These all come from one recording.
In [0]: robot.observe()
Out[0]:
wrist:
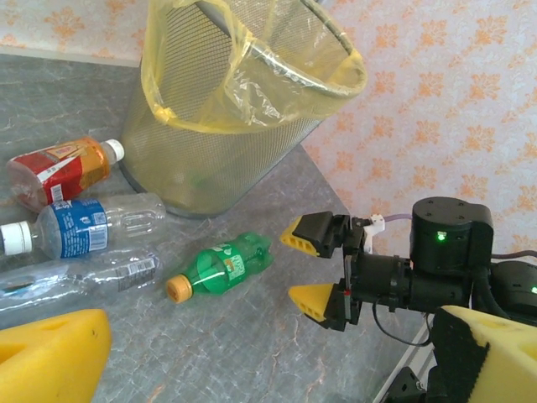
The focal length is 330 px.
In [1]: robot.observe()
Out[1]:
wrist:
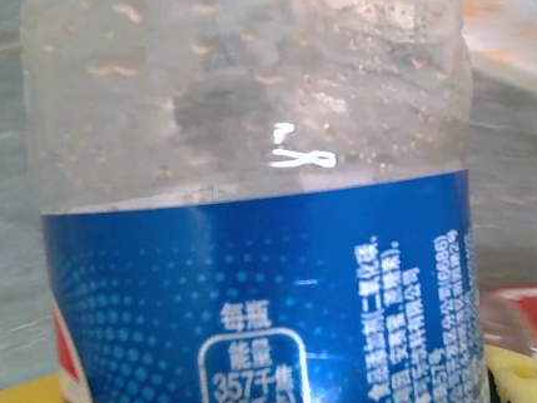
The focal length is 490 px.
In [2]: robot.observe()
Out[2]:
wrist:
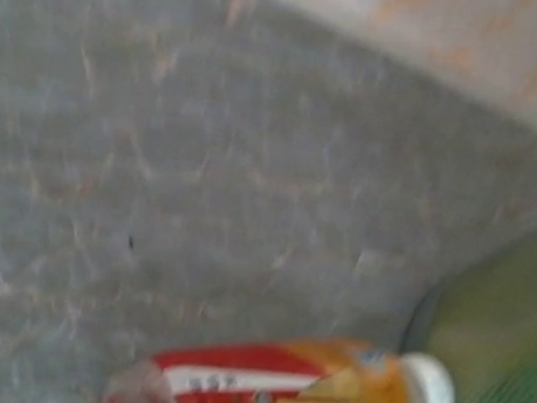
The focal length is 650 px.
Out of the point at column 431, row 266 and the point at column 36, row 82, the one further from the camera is the point at column 431, row 266.
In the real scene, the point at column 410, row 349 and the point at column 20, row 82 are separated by 215mm, point to point.
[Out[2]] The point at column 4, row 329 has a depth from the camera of 226mm.
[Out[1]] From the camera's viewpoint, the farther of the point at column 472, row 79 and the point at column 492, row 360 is the point at column 472, row 79.
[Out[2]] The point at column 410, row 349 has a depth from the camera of 314mm.
